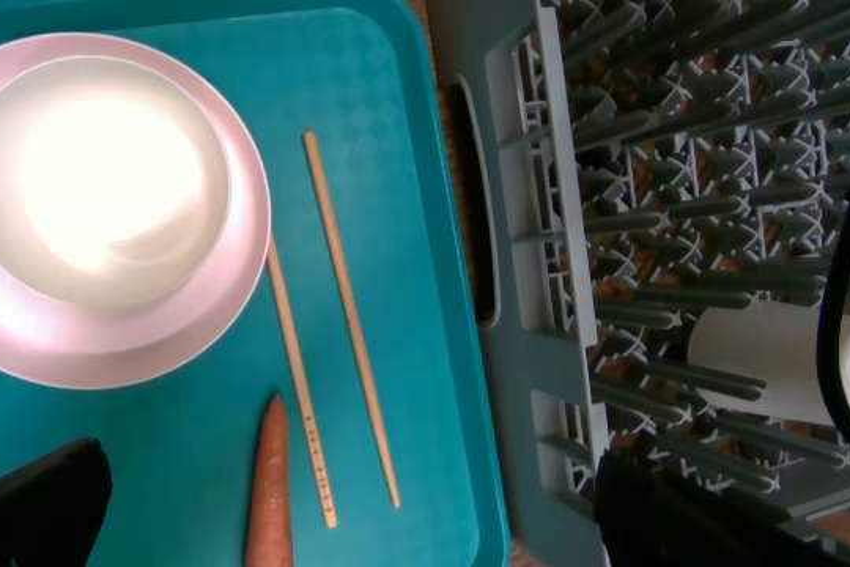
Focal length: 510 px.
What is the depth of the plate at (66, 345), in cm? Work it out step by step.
Physical span ~ 18.4 cm
Opposite edges: (78, 33), (78, 388)
Apparent span = 388 - 33 = 355 px
Depth = focal length * physical span / apparent span = 510 * 18.4 / 355 = 26.4 cm
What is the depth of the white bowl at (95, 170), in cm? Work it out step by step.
Physical span ~ 13.5 cm
Opposite edges: (56, 298), (134, 64)
Apparent span = sqrt((134 - 56)**2 + (298 - 64)**2) = 247 px
Depth = focal length * physical span / apparent span = 510 * 13.5 / 247 = 27.9 cm
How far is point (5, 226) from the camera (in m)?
0.273
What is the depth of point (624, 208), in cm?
34.1
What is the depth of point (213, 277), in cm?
29.5
